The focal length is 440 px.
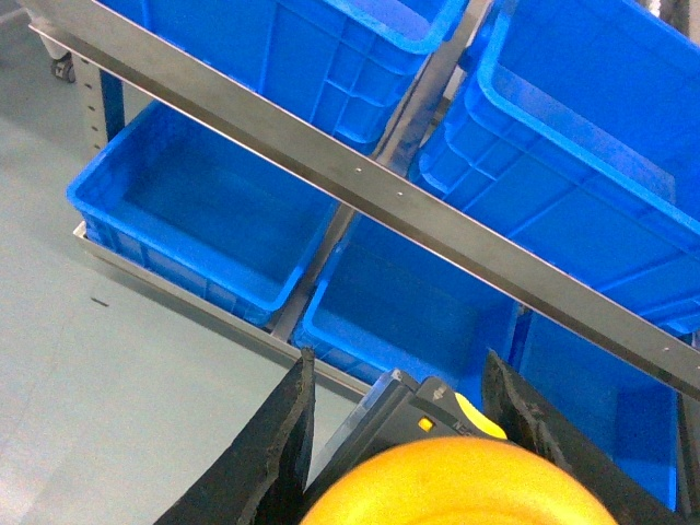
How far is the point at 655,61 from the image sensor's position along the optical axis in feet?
1.954

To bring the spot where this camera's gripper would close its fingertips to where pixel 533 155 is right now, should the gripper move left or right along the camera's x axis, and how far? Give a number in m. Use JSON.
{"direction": "right", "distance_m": 0.159}

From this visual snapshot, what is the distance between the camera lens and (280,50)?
1.402 feet

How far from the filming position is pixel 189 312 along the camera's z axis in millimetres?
1092

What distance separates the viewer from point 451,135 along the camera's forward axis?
446mm

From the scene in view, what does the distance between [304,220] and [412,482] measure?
3.288ft

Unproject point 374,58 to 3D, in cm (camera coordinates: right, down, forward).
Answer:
(1.7, -19.5, 39.5)

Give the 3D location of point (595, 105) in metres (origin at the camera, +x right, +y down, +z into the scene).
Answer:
(0.373, -0.260, 0.674)

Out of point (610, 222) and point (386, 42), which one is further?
point (610, 222)

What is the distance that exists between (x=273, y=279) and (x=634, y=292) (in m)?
0.684

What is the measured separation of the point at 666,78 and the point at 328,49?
508 millimetres

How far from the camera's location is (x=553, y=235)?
1.616 ft

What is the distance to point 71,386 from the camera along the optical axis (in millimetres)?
943

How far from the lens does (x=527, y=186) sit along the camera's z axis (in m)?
0.448

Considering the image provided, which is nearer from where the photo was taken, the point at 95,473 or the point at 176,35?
the point at 176,35

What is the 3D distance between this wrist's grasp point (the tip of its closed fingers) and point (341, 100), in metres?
0.403

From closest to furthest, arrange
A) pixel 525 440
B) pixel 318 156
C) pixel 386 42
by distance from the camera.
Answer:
pixel 525 440
pixel 386 42
pixel 318 156

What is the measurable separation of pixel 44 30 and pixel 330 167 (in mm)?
382

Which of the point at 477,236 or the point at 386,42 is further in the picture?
the point at 477,236

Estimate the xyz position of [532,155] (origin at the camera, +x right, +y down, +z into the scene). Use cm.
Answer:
(16.7, -11.1, 41.3)

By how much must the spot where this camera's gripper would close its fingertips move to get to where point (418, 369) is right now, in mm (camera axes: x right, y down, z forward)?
(134, 201, 903)

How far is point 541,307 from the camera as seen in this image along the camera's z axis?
0.604m

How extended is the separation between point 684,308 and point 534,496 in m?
0.570

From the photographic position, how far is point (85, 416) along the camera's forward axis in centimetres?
93.1

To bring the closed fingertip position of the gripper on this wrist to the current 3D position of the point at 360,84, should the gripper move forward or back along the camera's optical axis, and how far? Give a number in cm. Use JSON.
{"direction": "forward", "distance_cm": 32.5}

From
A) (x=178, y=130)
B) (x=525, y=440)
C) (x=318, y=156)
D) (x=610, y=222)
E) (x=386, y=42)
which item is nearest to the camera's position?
(x=525, y=440)

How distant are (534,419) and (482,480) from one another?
0.016 meters
